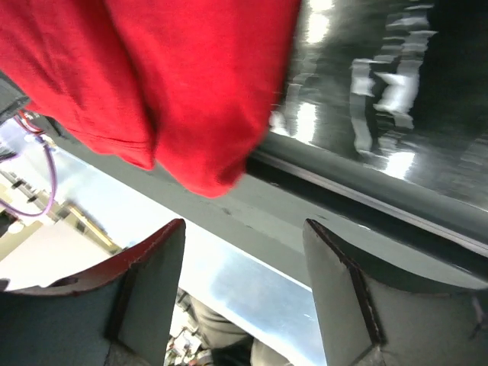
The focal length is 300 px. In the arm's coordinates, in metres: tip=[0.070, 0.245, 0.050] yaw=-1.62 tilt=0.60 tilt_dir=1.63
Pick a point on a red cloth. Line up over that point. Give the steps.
Red cloth: pixel (171, 81)
Spot straight below the gripper: (287, 168)
Error right in the picture ~ -0.060 m
Error up in the picture ~ 0.044 m
Picture right, in the arm's axes = (cos(yaw), sin(yaw)) = (cos(-1.62), sin(-1.62)) = (-0.049, -0.999)
Picture up, in the arm's axes = (-sin(yaw), cos(yaw)) = (0.999, -0.049)
Move = error right * picture right + error up * picture up = -0.060 * (-0.049, -0.999) + 0.044 * (0.999, -0.049) = (0.047, 0.058) m
Target = tip + move = (0.070, 0.245) + (0.047, 0.058) = (0.117, 0.303) m
Distance to move = sqrt(0.047**2 + 0.058**2) = 0.075 m
Lined up already (within 0.02 m)? 0.075 >= 0.02, so no
